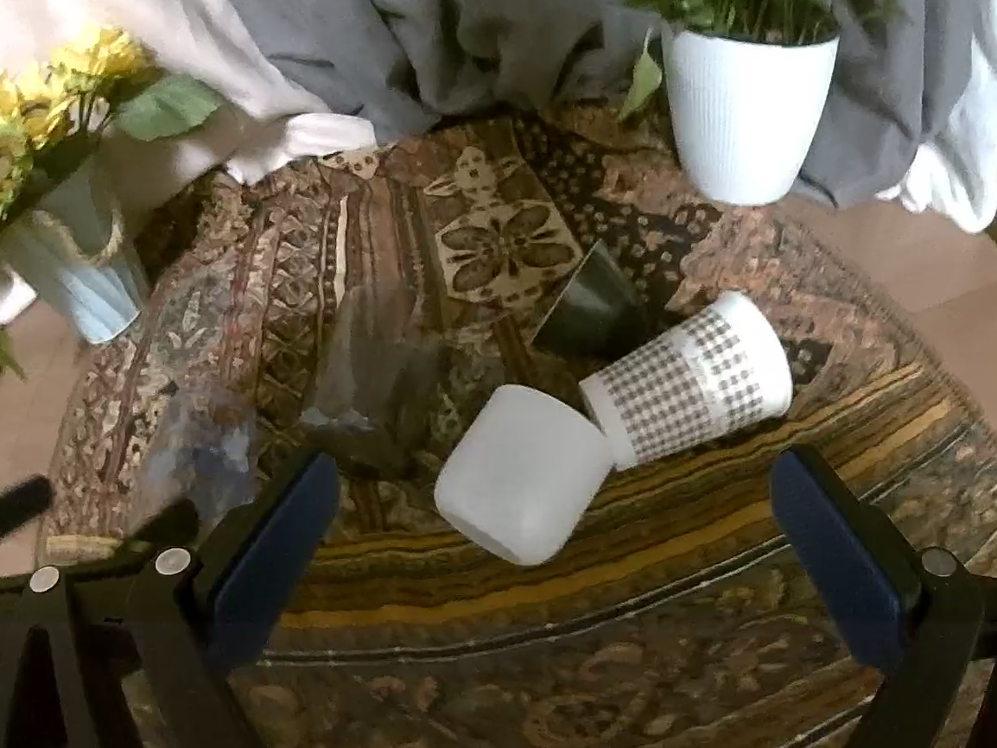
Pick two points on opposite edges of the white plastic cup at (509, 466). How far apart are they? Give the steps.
Actual size ≈ 6.4 cm
Endpoints: (463, 437), (583, 513)
Apparent size = sqrt((583 - 463)^2 + (513 - 437)^2) = 142 px
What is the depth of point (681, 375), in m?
0.244
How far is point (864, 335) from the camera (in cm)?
31.5
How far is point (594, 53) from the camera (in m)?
0.462
